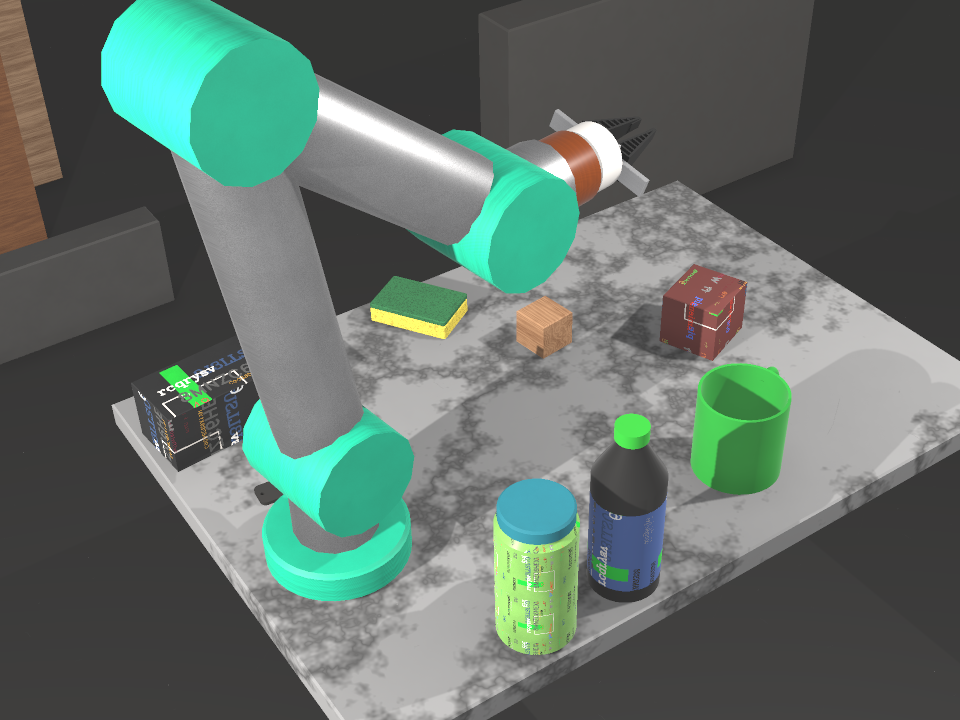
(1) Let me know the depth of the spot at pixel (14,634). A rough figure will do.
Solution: approx. 8 ft
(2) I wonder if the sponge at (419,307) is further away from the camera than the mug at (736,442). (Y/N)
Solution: Y
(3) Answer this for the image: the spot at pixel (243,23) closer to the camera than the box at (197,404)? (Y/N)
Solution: Y
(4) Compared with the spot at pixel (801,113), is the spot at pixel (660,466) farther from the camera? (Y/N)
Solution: N
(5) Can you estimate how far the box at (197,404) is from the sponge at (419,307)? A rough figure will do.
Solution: approx. 1 ft
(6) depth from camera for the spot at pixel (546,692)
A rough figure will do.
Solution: approx. 7 ft
